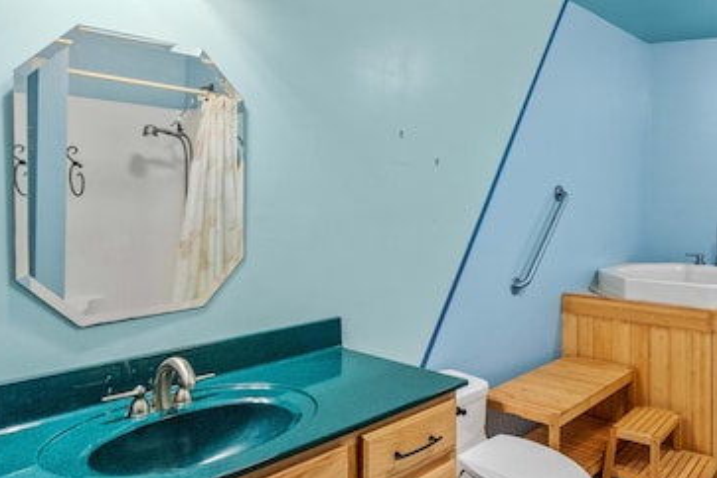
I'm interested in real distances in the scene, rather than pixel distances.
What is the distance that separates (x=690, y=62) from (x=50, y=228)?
3928mm

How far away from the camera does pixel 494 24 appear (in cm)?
261

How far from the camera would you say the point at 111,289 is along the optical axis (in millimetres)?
1607

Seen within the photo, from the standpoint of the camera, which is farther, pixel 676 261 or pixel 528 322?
pixel 676 261

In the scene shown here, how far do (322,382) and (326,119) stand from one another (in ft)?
2.80

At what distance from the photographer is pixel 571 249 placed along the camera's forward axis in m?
3.24

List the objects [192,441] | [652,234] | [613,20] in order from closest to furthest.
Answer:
[192,441]
[613,20]
[652,234]

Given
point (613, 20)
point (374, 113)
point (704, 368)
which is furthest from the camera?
point (613, 20)

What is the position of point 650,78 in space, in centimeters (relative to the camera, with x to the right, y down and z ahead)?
(209, -115, 392)

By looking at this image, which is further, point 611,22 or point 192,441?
point 611,22

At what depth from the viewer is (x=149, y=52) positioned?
5.32ft

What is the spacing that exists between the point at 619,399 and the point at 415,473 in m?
1.88

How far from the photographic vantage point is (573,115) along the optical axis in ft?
10.4

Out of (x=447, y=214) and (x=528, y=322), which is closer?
(x=447, y=214)

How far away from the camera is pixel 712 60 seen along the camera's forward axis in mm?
3647

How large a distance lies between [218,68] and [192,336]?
2.48ft

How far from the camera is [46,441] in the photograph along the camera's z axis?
1376mm

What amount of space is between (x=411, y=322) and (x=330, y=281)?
45cm

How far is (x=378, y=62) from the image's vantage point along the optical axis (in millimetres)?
2152

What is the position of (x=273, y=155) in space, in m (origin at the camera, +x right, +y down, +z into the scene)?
(-0.25, -0.26, 1.88)

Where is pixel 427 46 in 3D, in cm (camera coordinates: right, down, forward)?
(28, -77, 232)

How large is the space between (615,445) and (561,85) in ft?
6.00

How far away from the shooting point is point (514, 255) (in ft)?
9.33
